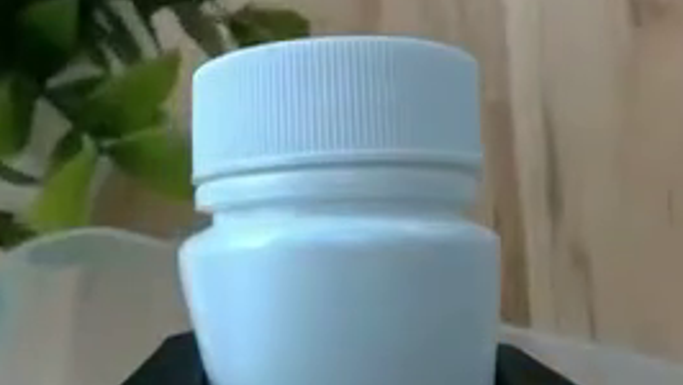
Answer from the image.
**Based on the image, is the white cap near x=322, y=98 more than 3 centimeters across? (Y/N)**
N.

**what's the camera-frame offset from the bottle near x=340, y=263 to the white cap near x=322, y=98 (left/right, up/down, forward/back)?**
0.2 centimeters to the left, then 1.8 centimeters up, then 0.2 centimeters forward.

